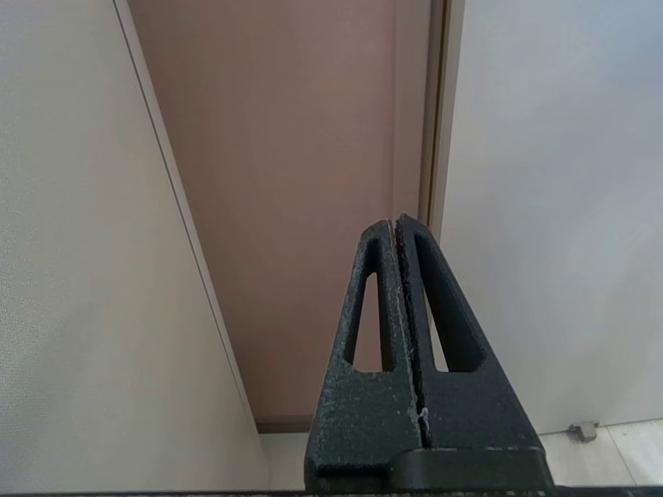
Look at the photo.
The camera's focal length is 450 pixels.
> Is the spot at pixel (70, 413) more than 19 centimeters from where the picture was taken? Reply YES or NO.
YES.
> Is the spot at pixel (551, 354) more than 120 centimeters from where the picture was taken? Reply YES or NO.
NO.
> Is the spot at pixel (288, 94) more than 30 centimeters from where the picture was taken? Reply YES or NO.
YES.
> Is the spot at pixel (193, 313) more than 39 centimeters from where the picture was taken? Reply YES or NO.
YES.
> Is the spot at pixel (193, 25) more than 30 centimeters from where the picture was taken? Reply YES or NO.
YES.
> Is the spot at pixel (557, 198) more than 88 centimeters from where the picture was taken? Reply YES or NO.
NO.
